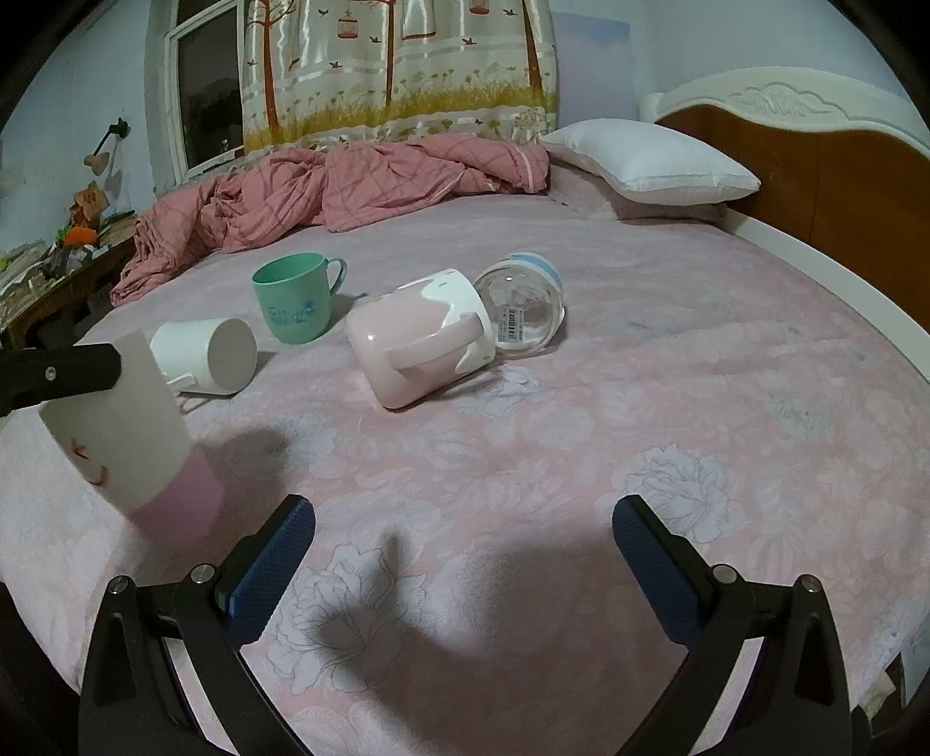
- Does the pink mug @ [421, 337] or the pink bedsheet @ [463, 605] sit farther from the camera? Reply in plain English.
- In this photo, of the pink mug @ [421, 337] and the pink bedsheet @ [463, 605], the more distant one is the pink mug.
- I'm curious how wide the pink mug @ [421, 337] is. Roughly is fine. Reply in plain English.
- For the pink mug @ [421, 337], the width is 9cm.
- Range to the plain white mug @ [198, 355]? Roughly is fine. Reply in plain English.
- The distance between the lens and the plain white mug @ [198, 355] is 26cm.
